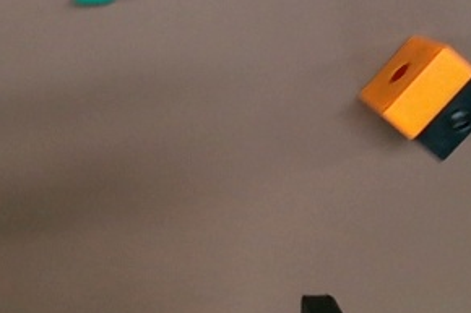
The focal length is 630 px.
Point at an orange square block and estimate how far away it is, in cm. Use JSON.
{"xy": [426, 73], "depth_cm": 49.3}
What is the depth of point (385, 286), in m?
0.607
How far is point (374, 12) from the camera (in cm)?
55.7
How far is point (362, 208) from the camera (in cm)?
59.3
